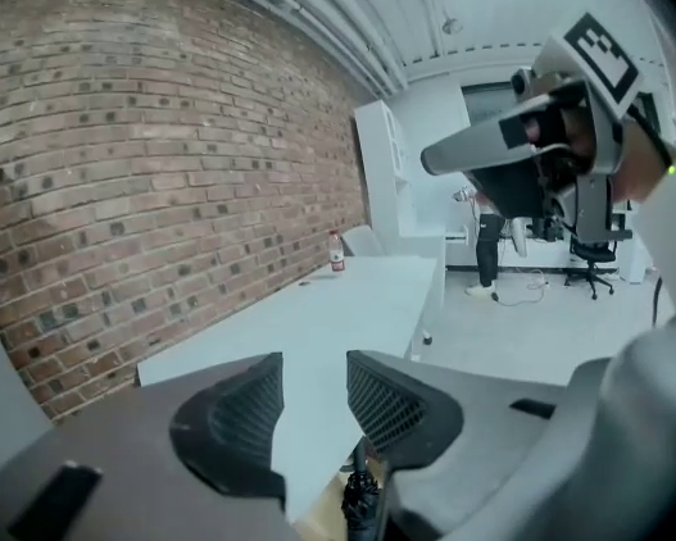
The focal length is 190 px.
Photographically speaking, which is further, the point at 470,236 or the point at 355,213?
the point at 470,236

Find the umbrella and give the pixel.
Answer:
(361, 512)

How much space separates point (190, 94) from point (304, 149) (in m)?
0.673

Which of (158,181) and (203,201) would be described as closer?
(158,181)

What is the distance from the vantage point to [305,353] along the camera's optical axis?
475 millimetres

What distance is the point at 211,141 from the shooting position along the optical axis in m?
0.538

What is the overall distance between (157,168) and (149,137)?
0.111 m

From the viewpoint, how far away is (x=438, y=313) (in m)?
1.813

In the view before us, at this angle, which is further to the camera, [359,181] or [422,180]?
[422,180]

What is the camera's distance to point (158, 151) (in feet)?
1.279

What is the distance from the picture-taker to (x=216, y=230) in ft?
2.007

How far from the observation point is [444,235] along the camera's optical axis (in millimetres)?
1539

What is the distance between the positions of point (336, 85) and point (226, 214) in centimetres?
159.4

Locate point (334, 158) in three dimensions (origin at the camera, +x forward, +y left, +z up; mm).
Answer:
(1277, 12, 813)

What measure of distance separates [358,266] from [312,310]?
508 mm

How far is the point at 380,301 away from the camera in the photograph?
0.693 m

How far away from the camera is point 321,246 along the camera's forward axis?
1.192 metres

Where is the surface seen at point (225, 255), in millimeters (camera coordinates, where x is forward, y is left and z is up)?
(652, 424, 53)
